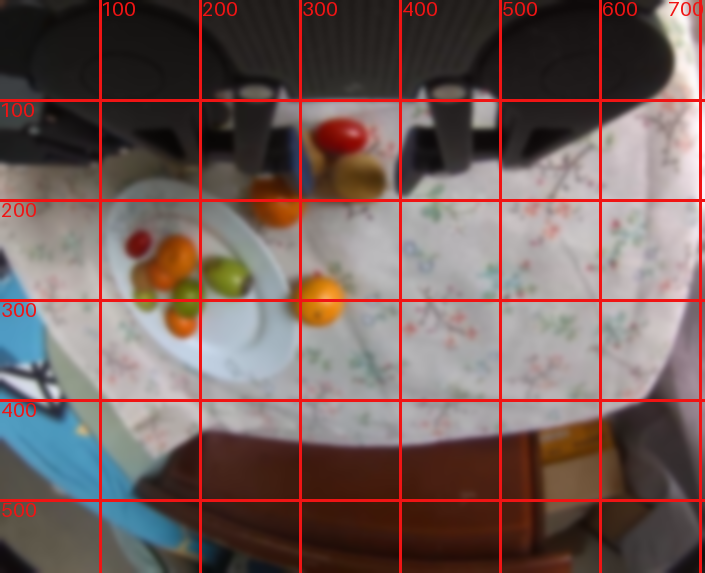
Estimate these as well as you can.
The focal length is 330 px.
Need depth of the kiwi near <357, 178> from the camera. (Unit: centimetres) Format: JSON {"answer_cm": 16.3}
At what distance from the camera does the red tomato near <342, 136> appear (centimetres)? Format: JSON {"answer_cm": 15.6}
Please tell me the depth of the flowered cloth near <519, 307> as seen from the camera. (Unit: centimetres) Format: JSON {"answer_cm": 20.2}
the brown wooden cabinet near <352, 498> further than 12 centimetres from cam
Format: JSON {"answer": true}
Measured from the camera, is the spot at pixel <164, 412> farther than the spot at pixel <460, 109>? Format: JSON {"answer": true}
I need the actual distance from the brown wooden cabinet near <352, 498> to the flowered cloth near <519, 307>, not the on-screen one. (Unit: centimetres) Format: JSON {"answer_cm": 23.7}
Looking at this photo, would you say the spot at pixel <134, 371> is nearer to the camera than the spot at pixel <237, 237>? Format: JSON {"answer": false}
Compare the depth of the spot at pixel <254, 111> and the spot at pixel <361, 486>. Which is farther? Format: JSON {"answer": "spot at pixel <361, 486>"}
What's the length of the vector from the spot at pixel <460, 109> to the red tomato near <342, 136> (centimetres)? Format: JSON {"answer_cm": 9.9}
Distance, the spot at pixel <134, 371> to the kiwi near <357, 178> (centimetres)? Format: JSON {"answer_cm": 36.7}
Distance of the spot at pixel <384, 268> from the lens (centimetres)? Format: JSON {"answer_cm": 21.0}
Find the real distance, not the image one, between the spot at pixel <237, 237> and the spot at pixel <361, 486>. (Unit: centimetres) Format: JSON {"answer_cm": 26.1}
